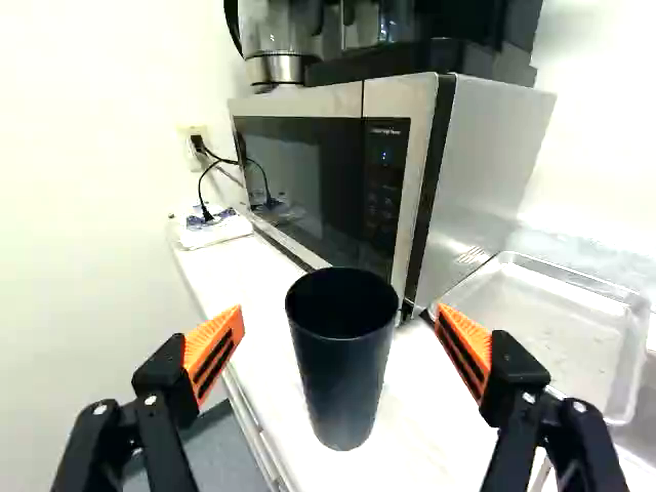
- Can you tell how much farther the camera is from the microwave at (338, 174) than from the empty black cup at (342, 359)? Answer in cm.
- 16.4 centimeters.
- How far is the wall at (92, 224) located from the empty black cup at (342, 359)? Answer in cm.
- 74.3 centimeters.
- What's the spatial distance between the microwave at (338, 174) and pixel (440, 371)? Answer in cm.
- 29.0 centimeters.
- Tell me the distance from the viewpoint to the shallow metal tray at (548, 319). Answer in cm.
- 39.4 centimeters.
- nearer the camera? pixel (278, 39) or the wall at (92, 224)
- Pixel (278, 39).
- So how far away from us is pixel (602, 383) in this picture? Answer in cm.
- 28.5 centimeters.
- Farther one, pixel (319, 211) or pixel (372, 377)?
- Pixel (319, 211).
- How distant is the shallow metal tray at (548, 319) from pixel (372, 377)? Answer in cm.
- 38.2 centimeters.
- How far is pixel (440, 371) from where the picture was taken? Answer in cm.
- 31.5 centimeters.
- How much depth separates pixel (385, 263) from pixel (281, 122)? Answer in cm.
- 7.6 centimeters.
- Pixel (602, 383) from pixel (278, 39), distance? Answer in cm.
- 70.6 centimeters.
